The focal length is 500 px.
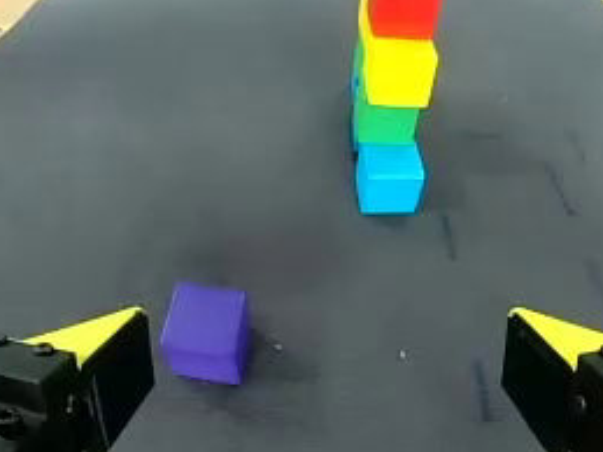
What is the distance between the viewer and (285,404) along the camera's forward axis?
19.9 cm

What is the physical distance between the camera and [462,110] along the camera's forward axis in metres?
0.332

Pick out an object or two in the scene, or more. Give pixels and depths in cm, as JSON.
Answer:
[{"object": "purple cube", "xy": [208, 332], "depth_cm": 18.6}]

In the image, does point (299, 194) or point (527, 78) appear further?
point (527, 78)

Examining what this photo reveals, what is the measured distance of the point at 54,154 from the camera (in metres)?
0.289

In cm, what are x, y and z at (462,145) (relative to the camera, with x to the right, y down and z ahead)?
(10.5, -5.1, 30.7)

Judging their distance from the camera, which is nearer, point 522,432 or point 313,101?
point 522,432

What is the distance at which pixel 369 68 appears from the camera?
22.5 cm

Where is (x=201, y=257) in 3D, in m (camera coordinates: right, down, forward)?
(-0.050, 0.017, 0.246)

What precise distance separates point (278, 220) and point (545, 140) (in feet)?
0.653

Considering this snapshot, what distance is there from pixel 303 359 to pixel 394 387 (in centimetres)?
4.1

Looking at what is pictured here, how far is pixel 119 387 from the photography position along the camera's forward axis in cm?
8.9

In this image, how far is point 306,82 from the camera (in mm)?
348

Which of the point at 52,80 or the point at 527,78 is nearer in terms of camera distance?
the point at 52,80

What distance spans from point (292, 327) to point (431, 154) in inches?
5.82

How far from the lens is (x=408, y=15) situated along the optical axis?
0.209m

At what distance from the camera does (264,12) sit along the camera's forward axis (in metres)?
0.419

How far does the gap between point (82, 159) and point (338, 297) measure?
180mm
